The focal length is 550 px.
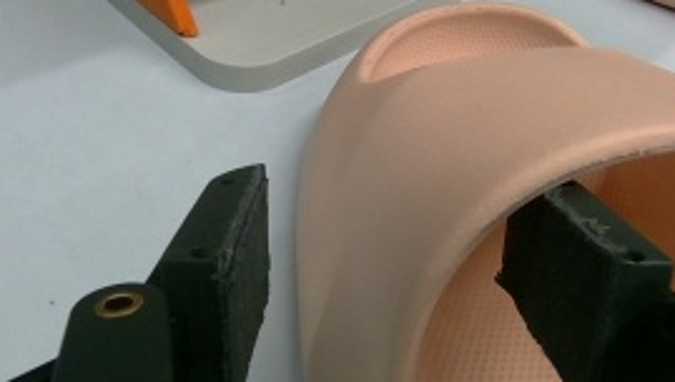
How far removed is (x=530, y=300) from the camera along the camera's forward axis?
8.8 cm

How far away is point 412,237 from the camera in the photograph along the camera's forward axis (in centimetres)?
8.5

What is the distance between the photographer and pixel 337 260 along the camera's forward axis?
0.354 ft

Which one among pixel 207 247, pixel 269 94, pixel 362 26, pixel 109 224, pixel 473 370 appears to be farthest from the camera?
pixel 362 26

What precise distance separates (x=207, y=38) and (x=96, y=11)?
59mm

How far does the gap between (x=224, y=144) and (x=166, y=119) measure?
0.02 metres

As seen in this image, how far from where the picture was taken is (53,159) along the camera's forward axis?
0.17 meters

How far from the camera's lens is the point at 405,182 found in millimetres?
95

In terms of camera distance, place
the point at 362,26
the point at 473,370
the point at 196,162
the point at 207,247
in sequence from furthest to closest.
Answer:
1. the point at 362,26
2. the point at 196,162
3. the point at 473,370
4. the point at 207,247

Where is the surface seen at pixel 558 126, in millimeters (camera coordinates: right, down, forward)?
(35, -10, 85)

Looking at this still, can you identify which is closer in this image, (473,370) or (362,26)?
(473,370)

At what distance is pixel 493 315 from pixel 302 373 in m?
0.05

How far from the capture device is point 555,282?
8.1 cm

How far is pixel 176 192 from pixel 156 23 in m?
0.08

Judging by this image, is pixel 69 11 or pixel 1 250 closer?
pixel 1 250

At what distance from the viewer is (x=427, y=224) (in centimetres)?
8.3

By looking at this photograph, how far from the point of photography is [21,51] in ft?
0.68

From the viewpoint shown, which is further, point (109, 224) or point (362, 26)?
point (362, 26)

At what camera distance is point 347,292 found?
9.8 centimetres

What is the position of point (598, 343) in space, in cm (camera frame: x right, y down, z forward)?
(3.4, 2.0, 7.1)

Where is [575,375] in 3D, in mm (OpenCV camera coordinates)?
(33, 25, 76)

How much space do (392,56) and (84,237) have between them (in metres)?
0.11

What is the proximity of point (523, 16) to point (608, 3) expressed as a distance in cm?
14.8
